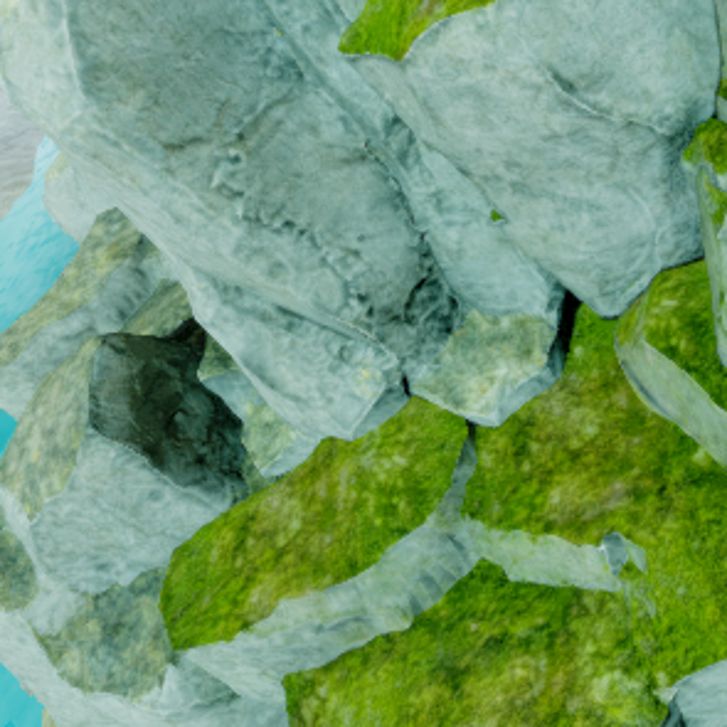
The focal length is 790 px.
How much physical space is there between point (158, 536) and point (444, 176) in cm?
462

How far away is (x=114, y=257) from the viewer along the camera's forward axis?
38.5 ft

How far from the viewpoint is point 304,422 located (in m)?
7.96

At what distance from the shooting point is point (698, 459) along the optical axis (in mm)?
5896

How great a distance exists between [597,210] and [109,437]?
5206 mm

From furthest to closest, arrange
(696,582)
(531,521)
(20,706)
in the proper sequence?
(20,706) → (531,521) → (696,582)

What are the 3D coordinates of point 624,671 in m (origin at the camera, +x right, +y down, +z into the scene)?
(1.87, 2.12, 5.77)

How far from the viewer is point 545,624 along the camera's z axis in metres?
6.47

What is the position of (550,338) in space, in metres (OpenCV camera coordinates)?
(1.74, -0.24, 7.15)

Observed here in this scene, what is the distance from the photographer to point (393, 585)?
24.0ft

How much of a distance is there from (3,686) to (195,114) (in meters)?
15.0

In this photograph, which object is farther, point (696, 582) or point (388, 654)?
point (388, 654)

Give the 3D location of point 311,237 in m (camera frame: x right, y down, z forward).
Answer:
(-0.41, -1.10, 6.82)

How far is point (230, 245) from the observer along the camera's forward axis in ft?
21.8

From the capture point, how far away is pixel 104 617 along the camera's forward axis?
902 cm

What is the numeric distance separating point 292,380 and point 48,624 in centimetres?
359

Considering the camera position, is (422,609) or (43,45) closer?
(43,45)

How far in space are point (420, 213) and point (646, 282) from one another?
211 cm

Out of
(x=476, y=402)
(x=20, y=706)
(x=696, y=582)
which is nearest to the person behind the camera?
(x=696, y=582)

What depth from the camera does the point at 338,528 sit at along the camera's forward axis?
7.49m

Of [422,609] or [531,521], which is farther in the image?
[422,609]

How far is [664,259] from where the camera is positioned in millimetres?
6102

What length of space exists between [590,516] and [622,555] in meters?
0.36
